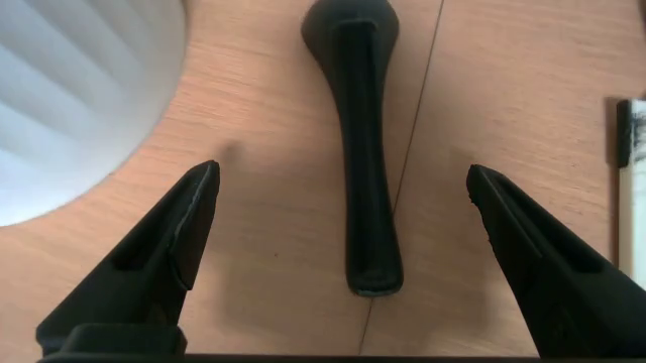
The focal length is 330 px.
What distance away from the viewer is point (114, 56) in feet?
0.41

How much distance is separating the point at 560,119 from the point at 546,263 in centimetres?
10.1

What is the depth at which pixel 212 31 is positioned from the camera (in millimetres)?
168

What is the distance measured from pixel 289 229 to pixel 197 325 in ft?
0.17

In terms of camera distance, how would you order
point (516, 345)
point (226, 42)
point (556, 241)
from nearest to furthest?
point (556, 241)
point (516, 345)
point (226, 42)

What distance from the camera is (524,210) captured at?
0.327 feet

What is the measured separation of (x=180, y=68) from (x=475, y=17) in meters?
0.15

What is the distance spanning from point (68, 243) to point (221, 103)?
0.290ft

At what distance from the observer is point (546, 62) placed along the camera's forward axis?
16.3 cm

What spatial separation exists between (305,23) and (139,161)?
0.327 feet

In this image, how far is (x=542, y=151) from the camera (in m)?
0.15

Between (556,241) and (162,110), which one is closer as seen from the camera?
(556,241)

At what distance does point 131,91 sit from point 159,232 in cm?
8.3

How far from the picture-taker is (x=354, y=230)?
0.13 metres

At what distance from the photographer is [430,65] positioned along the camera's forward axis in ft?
0.54

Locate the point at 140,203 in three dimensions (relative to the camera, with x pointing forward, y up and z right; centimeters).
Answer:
(14.3, -1.0, -7.8)

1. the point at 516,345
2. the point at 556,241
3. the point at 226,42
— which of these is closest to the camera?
the point at 556,241

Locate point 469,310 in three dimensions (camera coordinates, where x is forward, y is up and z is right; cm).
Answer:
(12.7, -5.0, 5.7)

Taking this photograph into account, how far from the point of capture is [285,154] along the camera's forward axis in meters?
0.15

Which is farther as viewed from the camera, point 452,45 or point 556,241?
point 452,45

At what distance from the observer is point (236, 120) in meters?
0.15

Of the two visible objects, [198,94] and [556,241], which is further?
[198,94]

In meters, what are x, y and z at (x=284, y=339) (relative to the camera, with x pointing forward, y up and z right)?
(0.125, -0.061, -0.014)
